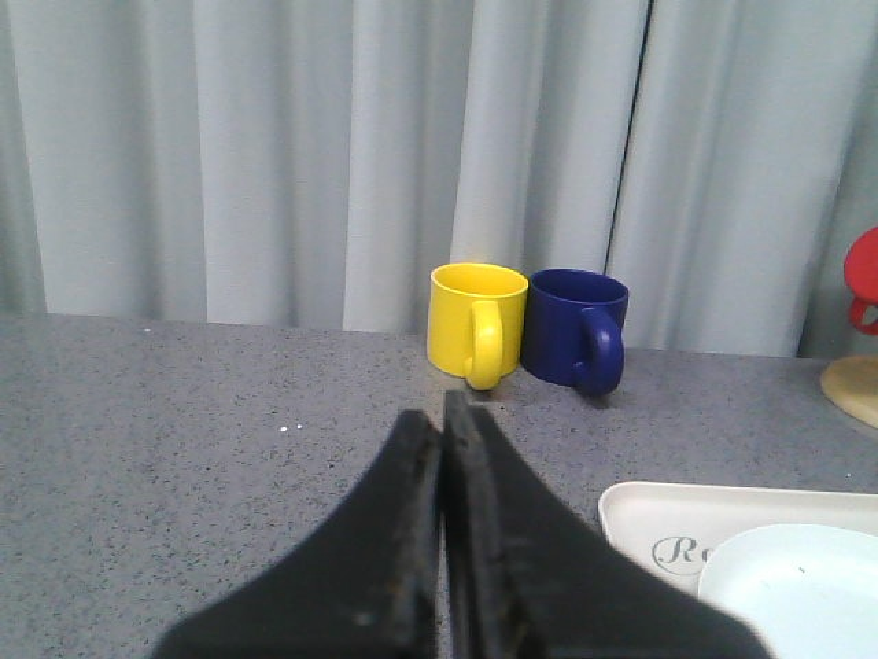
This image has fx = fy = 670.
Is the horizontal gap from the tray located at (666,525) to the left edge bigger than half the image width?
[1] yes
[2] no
1

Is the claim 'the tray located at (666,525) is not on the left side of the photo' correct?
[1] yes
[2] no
1

